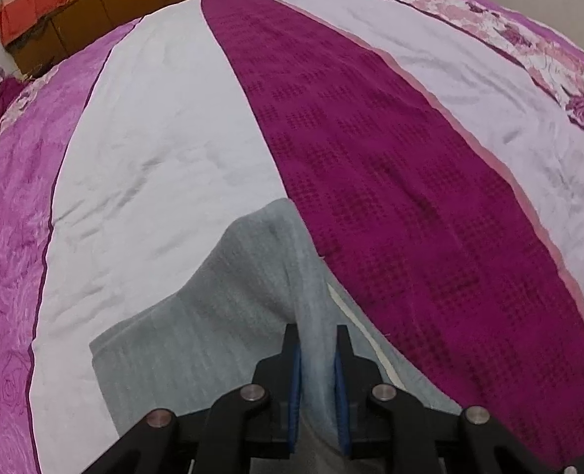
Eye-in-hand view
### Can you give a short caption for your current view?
Gripper at a folded cloth on striped fabric

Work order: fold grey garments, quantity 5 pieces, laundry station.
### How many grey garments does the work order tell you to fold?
The work order says to fold 5 pieces.

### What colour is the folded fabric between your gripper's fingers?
It is grey, with a slight greenish tint.

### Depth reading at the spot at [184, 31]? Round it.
22 in, roughly.

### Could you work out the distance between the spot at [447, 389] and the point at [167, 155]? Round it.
Roughly 13 in.

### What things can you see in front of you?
I can see a folded piece of fabric, a striped cloth with a patterned border underneath it, and dark gripper parts.

